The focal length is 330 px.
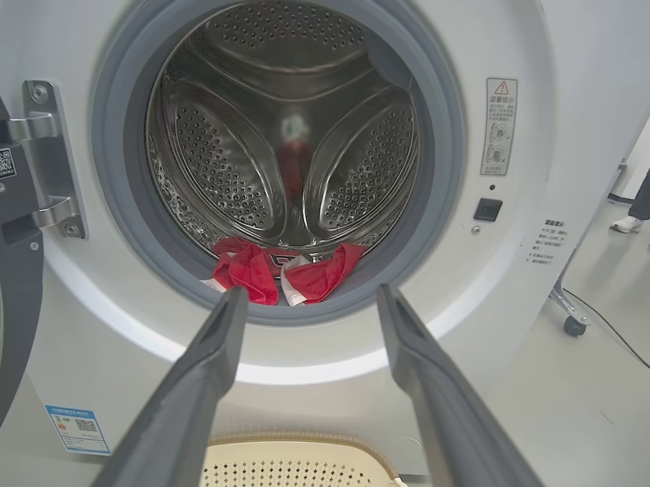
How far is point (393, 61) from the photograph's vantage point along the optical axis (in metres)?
0.279

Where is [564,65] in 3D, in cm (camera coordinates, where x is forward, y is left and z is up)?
(23.5, -16.7, 12.4)

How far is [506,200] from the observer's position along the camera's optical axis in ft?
0.942

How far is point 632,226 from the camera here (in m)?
2.001

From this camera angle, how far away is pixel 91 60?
0.243 m

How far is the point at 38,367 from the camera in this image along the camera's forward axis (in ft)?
1.169

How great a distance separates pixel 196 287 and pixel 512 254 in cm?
30.4

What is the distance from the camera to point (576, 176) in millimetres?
264

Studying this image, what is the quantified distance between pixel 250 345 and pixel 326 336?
0.288ft

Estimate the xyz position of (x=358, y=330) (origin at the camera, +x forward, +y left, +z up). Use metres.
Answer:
(0.353, -0.037, -0.095)

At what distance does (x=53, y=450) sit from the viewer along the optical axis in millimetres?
432

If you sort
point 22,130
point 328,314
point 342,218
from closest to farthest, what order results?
point 22,130 → point 328,314 → point 342,218

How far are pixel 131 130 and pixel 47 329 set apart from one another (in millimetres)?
235

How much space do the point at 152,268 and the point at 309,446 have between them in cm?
28.8

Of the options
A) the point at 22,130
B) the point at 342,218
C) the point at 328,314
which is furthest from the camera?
the point at 342,218

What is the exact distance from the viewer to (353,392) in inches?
15.34

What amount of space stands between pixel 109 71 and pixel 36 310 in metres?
0.209

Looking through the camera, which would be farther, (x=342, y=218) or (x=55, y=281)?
(x=342, y=218)

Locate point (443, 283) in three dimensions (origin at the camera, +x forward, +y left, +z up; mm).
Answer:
(324, -116, -40)

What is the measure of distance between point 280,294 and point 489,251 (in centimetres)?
21.5

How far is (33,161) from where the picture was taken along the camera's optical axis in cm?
26.3

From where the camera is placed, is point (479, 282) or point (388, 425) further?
point (388, 425)
